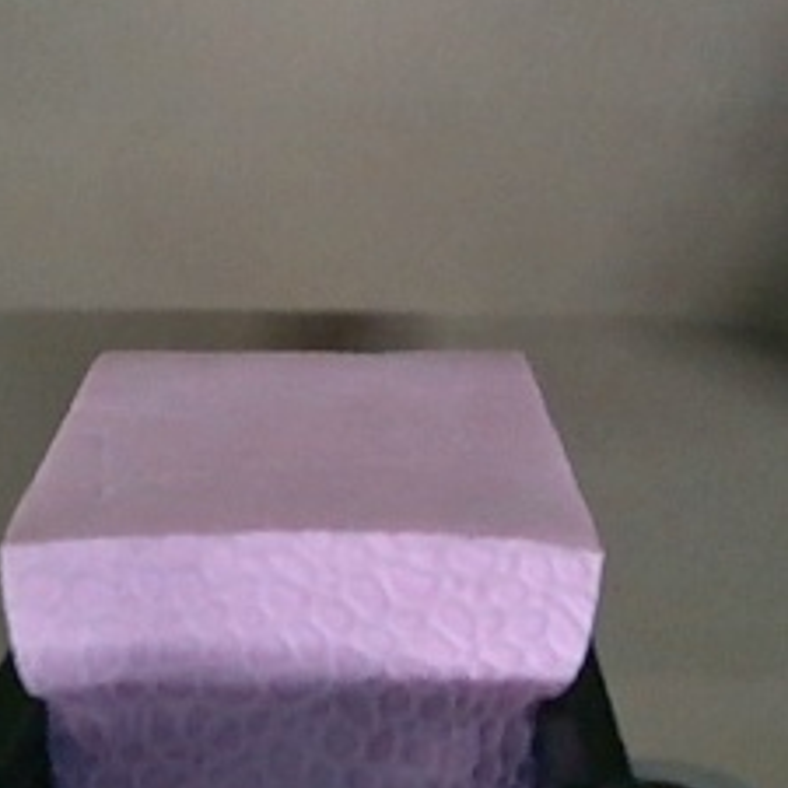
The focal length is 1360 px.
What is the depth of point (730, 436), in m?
0.23
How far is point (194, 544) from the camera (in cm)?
13.2
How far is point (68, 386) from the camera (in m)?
0.22
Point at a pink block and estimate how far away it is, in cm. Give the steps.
Pixel: (299, 579)
Opposite edges: (47, 698), (537, 698)
Apparent size = 537 - 47 = 490 px
Actual size ≈ 5.0 cm
Distance from the camera = focal length × actual size / apparent size = 1360 × 5.0 / 490 = 13.9 cm
